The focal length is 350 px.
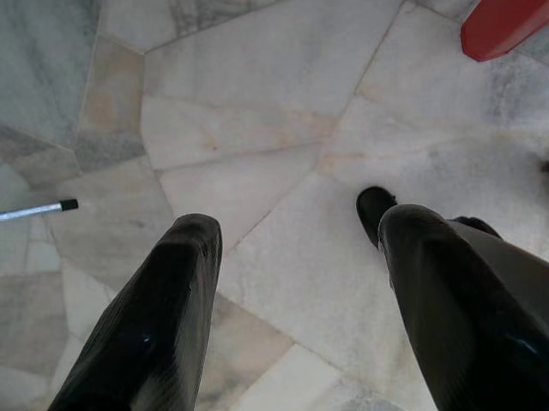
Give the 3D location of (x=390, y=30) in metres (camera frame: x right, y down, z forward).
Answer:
(0.188, -0.296, 0.589)

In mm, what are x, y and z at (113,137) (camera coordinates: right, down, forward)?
(-332, -137, 700)

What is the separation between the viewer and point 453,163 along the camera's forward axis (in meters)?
0.599

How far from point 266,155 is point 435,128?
0.974 feet

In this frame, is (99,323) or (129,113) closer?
(99,323)

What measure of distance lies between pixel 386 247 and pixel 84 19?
0.802 meters

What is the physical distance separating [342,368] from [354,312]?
0.117 meters

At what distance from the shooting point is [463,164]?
1.959ft

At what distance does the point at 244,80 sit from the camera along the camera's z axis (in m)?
0.636

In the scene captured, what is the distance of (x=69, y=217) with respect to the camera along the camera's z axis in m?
0.754

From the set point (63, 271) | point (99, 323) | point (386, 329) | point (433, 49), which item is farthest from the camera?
point (63, 271)

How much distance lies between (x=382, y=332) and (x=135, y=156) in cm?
58.3

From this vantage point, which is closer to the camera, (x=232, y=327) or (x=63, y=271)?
(x=232, y=327)

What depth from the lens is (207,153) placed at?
0.667 m

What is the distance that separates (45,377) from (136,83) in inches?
29.69

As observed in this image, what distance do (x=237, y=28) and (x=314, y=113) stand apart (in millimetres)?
207

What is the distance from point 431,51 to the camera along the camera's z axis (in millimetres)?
584

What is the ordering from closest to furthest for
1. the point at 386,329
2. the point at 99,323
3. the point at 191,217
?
1. the point at 99,323
2. the point at 191,217
3. the point at 386,329

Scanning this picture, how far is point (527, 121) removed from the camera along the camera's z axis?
57.4 centimetres

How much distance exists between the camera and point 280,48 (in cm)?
61.9

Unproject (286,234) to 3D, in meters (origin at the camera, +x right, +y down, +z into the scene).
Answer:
(0.015, 0.053, 0.657)

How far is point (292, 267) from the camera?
662 millimetres

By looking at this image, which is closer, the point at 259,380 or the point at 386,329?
the point at 386,329
